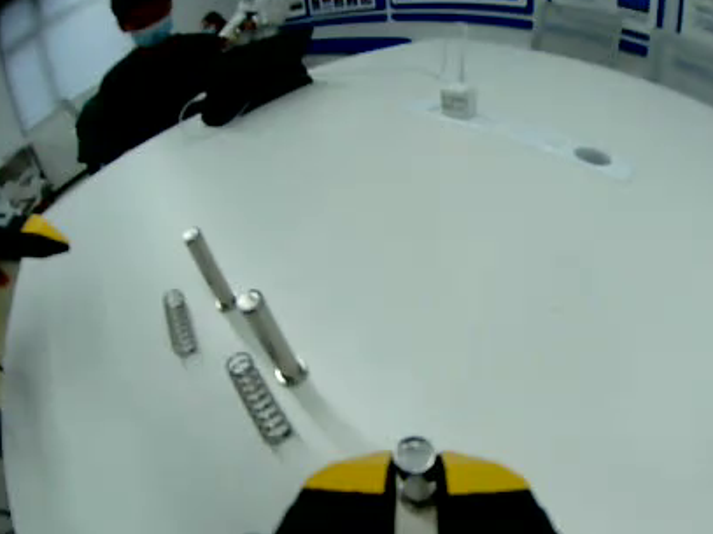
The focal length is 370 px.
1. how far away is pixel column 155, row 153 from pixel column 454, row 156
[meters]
0.493 m.
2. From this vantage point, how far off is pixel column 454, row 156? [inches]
12.9 in.
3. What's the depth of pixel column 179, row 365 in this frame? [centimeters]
20.1 cm.
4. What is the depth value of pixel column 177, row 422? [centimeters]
17.1 cm.
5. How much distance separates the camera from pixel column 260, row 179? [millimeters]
361 mm.
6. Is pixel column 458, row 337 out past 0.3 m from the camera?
No.
